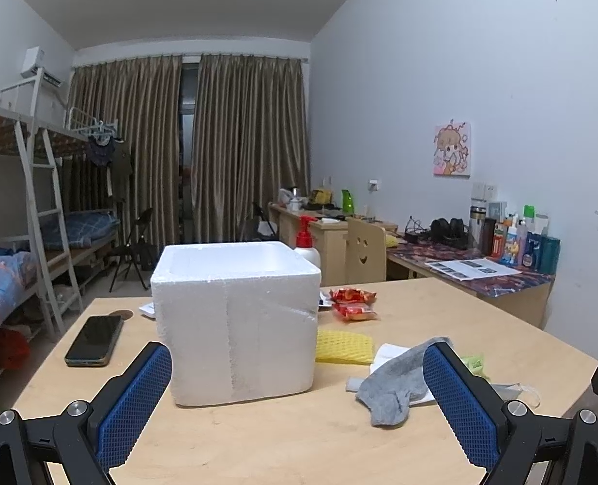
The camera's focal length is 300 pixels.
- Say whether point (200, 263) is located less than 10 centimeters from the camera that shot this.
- No.
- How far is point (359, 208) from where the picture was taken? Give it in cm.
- About 254.6 centimeters.
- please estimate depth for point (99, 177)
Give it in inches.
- About 121.6 inches.
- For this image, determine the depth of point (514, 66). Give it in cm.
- About 92.4 centimeters.
